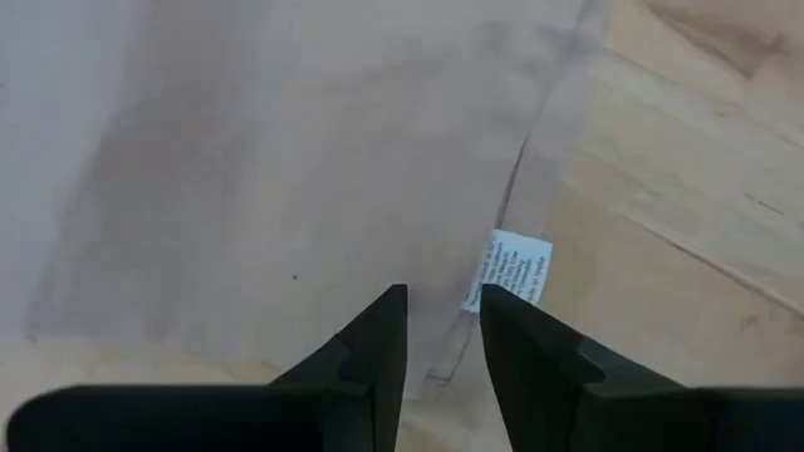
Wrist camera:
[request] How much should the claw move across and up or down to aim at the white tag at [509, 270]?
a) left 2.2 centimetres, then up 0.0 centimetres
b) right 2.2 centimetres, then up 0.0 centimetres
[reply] b) right 2.2 centimetres, then up 0.0 centimetres
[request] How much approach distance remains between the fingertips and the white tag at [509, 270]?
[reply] 1.5 centimetres
